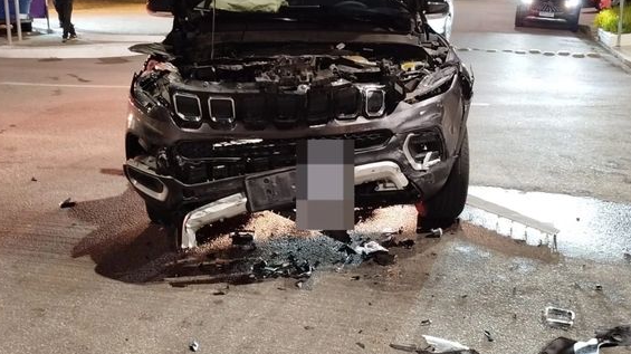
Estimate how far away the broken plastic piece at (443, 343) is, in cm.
330.1
